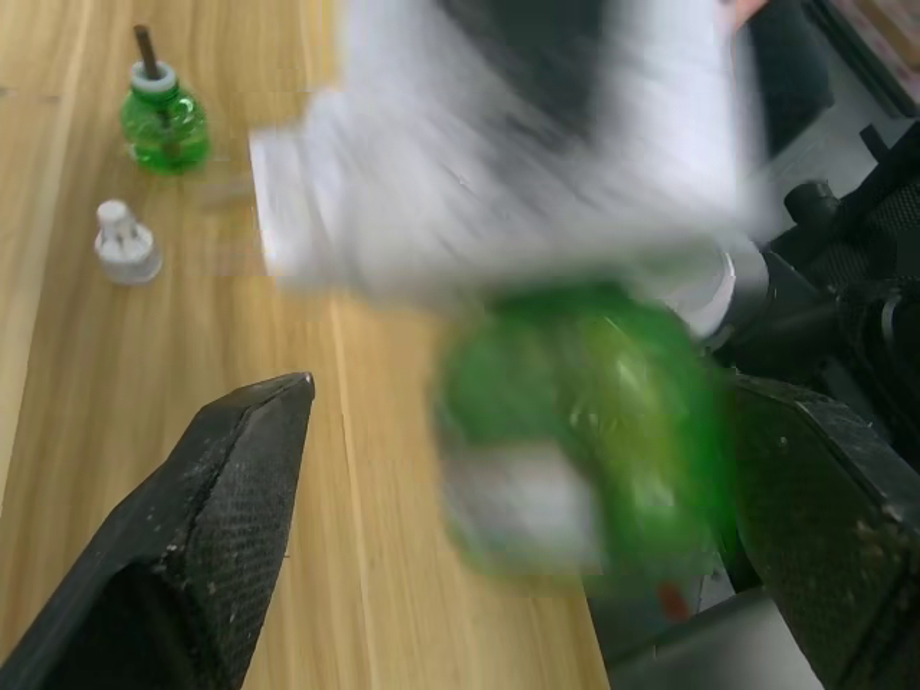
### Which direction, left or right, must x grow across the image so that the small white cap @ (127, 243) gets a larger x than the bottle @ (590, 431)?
Left.

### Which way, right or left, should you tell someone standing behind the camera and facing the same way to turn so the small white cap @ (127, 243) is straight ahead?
Left.

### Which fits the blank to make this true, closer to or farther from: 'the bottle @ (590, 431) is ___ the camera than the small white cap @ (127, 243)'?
Closer to.

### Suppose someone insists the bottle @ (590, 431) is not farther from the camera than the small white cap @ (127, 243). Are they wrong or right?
Right.

